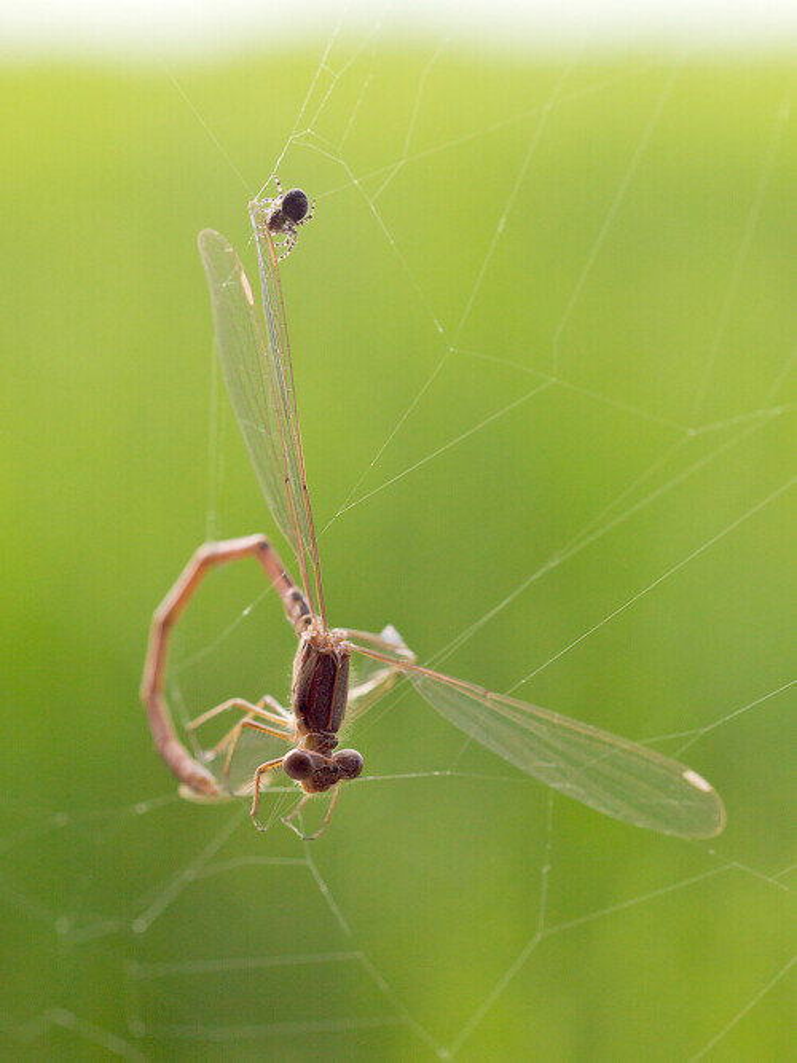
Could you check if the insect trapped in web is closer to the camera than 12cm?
yes
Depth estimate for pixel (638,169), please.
about 11.5cm
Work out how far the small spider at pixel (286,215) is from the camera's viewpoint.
about 7.3cm
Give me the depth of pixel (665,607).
about 10.7cm
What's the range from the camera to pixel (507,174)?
about 11.6cm
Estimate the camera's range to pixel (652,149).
about 11.4cm
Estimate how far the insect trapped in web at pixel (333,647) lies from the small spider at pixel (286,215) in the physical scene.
about 2.1cm
